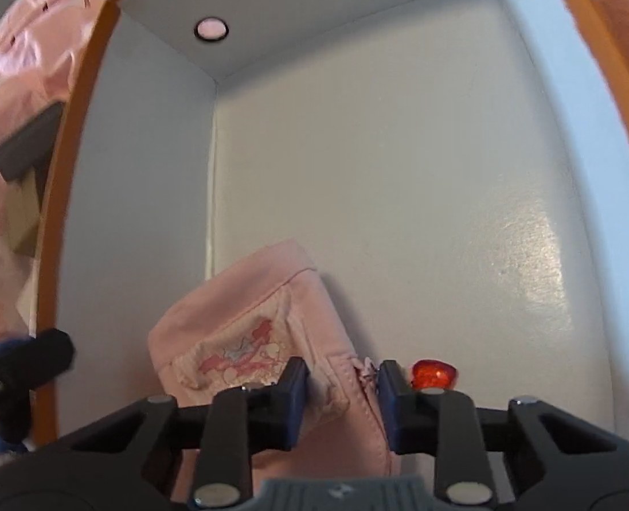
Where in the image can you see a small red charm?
[433, 374]

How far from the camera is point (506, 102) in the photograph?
19.5 centimetres

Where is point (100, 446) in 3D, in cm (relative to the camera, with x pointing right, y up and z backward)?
(-4.4, -3.8, -7.3)

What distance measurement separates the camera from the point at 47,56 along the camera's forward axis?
0.345 metres

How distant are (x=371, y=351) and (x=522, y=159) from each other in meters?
0.117

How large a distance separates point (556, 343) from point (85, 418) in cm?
20.8

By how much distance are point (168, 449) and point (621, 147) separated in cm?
12.7

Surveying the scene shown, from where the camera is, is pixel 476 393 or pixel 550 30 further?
pixel 476 393

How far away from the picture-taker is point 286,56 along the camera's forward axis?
10.75 inches

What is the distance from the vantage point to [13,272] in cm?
30.3

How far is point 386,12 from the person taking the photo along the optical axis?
9.56 inches

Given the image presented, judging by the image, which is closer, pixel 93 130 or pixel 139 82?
pixel 93 130

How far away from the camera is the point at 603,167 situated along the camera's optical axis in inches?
4.47

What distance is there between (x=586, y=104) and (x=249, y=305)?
138mm

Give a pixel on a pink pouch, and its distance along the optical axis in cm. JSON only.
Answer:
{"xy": [260, 336], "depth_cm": 15.3}

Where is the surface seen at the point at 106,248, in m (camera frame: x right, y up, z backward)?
(-0.103, 0.004, -0.195)

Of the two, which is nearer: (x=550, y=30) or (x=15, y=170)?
(x=550, y=30)

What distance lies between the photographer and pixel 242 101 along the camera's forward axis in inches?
11.16

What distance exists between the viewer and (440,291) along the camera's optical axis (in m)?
0.191
